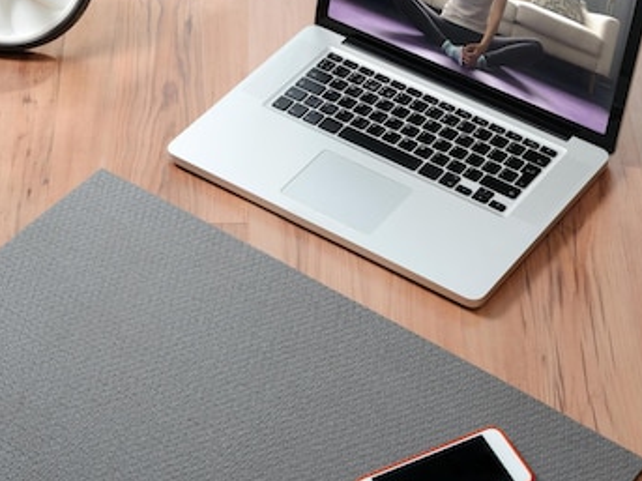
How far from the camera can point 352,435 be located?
139 centimetres

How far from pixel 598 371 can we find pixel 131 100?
0.59 m

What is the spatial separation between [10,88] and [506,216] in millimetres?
557

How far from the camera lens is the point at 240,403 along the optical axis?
1.41m

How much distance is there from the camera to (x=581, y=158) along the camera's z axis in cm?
161

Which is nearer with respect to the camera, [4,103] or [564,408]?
[564,408]

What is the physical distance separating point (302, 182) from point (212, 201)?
0.30 ft

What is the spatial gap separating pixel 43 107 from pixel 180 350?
1.26 feet

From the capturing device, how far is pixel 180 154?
162 cm

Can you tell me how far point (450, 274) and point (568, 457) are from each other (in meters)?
0.22

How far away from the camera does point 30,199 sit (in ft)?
5.26

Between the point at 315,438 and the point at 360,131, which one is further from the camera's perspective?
the point at 360,131

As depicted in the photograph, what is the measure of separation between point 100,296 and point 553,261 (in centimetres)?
43

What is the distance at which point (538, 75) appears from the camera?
160 cm

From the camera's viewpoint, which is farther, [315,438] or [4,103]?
[4,103]

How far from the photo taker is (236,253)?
1.54 meters

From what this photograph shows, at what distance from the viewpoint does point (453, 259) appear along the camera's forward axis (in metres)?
1.52

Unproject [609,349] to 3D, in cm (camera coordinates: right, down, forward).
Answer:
(26, 10, 147)

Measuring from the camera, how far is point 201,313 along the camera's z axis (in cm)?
149

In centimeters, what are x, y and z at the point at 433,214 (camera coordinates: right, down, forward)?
(11, -3, 156)

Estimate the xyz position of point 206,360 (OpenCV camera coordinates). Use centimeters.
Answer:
(-10, 11, 145)
